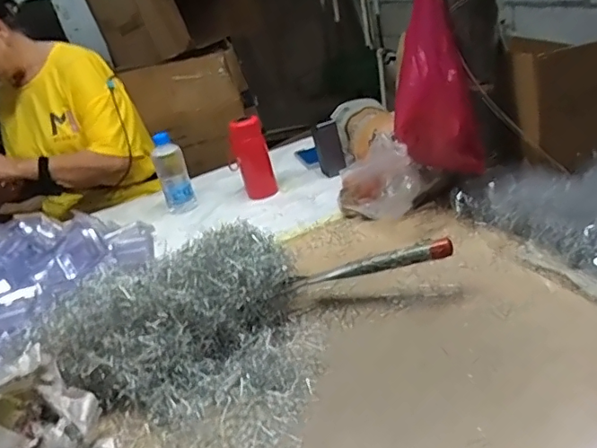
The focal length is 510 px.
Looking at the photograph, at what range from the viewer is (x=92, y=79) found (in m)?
1.286

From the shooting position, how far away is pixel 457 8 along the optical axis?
0.759 metres

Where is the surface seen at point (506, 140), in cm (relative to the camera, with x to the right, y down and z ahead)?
(35.4, -14.1, 83.8)

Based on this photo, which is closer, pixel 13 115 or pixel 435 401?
pixel 435 401

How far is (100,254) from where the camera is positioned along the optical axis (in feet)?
2.948

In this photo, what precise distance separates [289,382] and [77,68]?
3.308 ft

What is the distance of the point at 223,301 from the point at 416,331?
24.8 centimetres

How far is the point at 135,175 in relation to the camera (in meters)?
1.416

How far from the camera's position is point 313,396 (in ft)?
2.004

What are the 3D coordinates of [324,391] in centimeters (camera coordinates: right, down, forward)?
(3.2, 19.6, 61.2)

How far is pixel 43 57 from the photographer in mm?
1333

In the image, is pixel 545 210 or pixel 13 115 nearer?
pixel 545 210

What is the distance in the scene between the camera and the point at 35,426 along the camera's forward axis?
58.1cm

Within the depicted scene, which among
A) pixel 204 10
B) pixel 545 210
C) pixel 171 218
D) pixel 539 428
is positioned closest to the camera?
pixel 539 428

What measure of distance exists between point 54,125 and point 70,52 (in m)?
0.183

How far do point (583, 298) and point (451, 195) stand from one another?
32.7 cm

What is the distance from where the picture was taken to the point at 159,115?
1.973 m

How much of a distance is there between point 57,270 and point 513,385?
28.61 inches

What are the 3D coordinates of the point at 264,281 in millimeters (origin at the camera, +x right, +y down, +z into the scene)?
(-44, 77, 710)

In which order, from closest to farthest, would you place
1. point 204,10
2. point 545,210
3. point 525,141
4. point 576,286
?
point 576,286 → point 545,210 → point 525,141 → point 204,10

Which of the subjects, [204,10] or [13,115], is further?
[204,10]

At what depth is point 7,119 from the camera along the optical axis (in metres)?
1.403

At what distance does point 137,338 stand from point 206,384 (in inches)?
3.93
